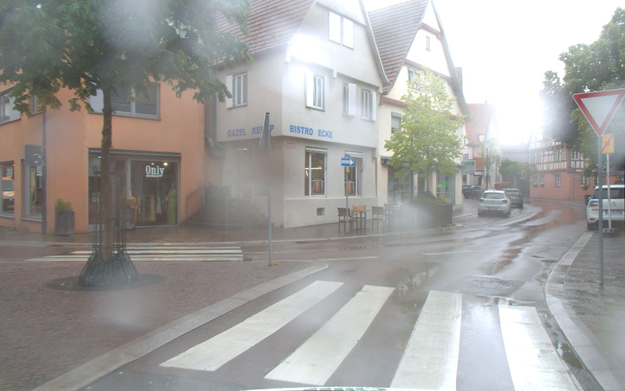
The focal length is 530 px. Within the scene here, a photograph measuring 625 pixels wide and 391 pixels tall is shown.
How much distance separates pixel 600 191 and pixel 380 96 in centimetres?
1167

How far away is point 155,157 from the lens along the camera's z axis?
20959 millimetres

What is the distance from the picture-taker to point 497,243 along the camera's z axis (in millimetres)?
15634

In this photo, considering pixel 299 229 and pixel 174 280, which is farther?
pixel 299 229

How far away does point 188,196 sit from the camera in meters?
21.9

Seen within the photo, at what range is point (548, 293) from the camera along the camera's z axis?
8706 millimetres

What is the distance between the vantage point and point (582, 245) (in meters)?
14.5

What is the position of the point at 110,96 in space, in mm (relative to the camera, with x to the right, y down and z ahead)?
(-3369, -1484, 8564)

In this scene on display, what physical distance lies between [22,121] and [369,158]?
2258 cm

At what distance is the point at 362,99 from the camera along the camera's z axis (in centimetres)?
2476

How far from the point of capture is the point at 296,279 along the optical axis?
30.2 feet

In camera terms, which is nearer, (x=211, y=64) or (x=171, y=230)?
(x=211, y=64)

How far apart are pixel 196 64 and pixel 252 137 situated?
1350 centimetres

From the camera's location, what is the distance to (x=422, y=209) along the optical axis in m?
22.6

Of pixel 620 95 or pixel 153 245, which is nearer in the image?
pixel 620 95

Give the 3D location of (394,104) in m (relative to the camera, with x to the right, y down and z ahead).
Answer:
(4.10, -4.52, 28.24)

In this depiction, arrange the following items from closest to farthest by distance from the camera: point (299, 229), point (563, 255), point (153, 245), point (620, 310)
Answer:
point (620, 310) < point (563, 255) < point (153, 245) < point (299, 229)

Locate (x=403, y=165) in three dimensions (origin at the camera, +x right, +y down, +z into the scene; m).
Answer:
(3.88, -1.17, 23.62)

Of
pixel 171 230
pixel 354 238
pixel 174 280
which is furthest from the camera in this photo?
pixel 171 230

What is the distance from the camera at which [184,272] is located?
9797mm

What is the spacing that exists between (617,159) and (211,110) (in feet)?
104

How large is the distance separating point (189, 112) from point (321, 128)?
5544mm

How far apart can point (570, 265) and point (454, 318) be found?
5.64m
